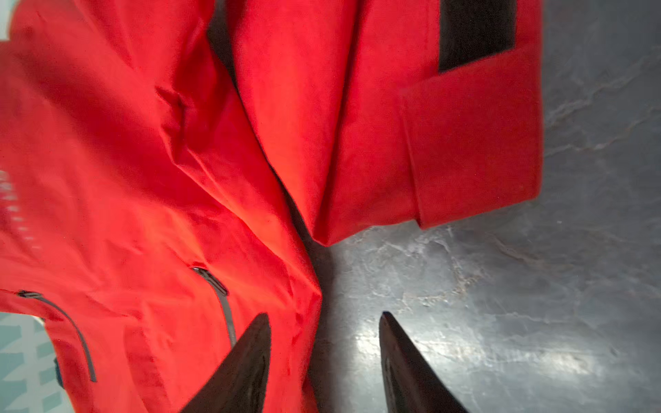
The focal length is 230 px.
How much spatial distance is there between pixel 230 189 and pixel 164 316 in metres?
0.189

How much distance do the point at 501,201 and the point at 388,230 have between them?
2.21 inches

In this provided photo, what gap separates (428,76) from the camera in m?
0.094

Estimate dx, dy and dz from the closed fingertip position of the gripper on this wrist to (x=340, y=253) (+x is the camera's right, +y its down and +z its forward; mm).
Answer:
(10, -17, 61)

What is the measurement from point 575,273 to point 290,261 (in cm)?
13.3

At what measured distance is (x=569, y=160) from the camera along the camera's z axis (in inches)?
3.64

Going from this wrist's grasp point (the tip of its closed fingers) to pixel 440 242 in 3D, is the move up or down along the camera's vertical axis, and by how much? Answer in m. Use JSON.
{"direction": "up", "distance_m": 0.030}

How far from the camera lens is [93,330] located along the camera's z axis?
284mm

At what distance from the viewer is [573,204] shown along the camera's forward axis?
0.306ft

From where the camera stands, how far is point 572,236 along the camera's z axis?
9.4 cm

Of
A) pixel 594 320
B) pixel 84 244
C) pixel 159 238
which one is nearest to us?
pixel 594 320

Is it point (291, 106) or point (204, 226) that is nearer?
point (291, 106)

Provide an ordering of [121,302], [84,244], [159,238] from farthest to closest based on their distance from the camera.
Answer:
[121,302]
[84,244]
[159,238]

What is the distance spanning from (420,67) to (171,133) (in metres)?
0.127

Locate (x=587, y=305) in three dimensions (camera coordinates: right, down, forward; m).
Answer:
(0.106, 0.040, 0.093)

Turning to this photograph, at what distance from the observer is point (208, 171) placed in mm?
128

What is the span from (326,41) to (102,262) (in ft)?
0.887

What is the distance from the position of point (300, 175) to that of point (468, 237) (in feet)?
0.292

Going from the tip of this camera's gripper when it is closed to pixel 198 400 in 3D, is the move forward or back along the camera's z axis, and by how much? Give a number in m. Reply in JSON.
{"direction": "back", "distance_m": 0.037}

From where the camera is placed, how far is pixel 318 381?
6.89 inches

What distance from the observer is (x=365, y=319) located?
148 millimetres

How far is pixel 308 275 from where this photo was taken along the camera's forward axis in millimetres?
144

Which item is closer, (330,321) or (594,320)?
(594,320)

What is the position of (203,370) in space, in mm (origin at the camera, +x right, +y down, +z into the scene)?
(-120, 157, 227)

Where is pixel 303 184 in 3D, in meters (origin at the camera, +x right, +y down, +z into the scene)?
(-0.011, -0.007, 0.119)

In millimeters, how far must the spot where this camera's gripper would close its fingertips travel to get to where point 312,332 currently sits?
67

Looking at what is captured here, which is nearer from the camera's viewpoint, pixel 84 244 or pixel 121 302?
pixel 84 244
